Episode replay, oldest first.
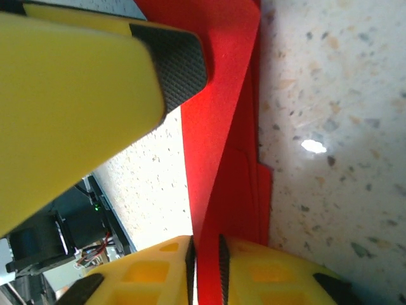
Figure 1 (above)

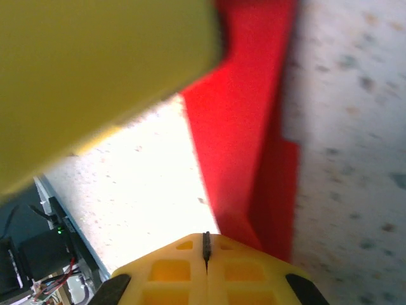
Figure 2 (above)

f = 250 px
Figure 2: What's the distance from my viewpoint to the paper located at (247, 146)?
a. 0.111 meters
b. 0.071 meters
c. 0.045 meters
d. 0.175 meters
b
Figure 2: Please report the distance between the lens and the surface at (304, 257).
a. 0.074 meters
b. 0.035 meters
a
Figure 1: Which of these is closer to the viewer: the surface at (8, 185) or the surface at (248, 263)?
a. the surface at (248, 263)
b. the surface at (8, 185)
b
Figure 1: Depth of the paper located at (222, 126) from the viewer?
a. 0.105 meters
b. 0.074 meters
b
